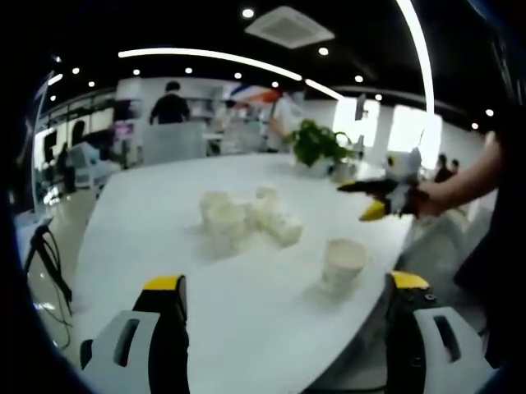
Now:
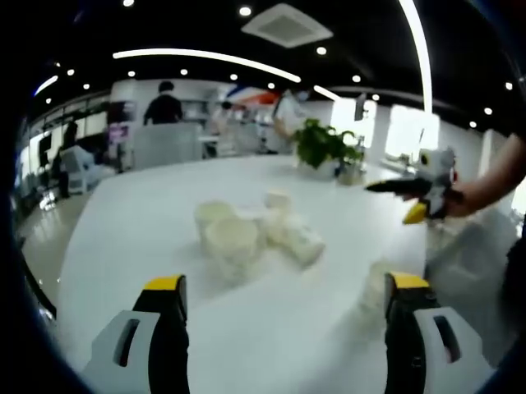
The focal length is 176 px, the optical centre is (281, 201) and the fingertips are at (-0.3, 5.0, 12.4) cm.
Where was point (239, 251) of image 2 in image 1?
[232, 227]
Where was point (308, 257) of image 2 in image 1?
[288, 238]
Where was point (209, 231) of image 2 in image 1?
[211, 213]
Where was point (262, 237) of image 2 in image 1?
[253, 221]
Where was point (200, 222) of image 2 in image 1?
[203, 206]
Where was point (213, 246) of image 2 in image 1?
[213, 225]
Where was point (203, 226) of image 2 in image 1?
[206, 208]
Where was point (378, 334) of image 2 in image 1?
[337, 300]
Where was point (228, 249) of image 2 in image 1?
[223, 225]
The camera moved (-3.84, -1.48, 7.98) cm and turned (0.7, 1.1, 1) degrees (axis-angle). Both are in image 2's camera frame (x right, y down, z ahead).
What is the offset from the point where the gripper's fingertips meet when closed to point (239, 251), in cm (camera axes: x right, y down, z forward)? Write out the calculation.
Match in image 1: (232, 227)
Lens distortion: too large to triangulate
Depth by eye ≈ 21.6 cm
Right of the camera ≈ -5.4 cm
Down from the camera ≈ 6.4 cm
Offset = (right, down, depth) − fingertips = (-5.4, 6.4, 21.6) − (-0.3, 5.0, 12.4) = (-5.1, 1.4, 9.2) cm
Between the fingers? no
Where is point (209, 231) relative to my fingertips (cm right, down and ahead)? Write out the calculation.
Match in image 1: (211, 213)
Lens distortion: too large to triangulate
Depth by eye ≈ 22.7 cm
Right of the camera ≈ -9.9 cm
Down from the camera ≈ 4.2 cm
Offset = (right, down, depth) − fingertips = (-9.9, 4.2, 22.7) − (-0.3, 5.0, 12.4) = (-9.6, -0.8, 10.3) cm
Between the fingers? no
